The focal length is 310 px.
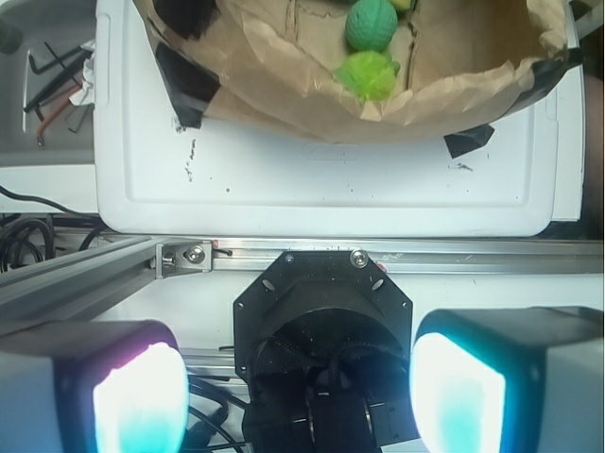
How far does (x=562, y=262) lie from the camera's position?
28.2 centimetres

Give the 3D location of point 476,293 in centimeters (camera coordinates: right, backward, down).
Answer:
(18.0, -28.8, 6.0)

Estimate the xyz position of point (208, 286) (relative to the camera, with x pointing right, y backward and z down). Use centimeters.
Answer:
(-7.5, -29.5, 5.3)

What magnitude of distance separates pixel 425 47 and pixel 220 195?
0.223 metres

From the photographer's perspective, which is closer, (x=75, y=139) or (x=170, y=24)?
(x=170, y=24)

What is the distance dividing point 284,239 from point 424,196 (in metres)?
0.134

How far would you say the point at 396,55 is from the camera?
26.2cm

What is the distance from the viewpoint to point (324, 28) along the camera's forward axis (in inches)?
10.17

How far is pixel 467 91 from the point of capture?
0.149 metres

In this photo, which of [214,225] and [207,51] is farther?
[214,225]

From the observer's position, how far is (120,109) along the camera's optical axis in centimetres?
27.9

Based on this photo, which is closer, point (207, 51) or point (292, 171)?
point (207, 51)

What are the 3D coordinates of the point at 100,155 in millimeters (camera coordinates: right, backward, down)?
(-174, -283, -70)

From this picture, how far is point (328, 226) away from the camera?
11.21 inches

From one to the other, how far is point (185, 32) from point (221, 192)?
14.7cm

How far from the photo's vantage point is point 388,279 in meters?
0.277

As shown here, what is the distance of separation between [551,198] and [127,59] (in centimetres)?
41.7

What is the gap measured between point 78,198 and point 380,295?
11.85 inches

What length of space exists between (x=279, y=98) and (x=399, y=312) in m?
0.208

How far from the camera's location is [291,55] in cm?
14.1

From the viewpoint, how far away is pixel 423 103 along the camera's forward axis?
0.148m
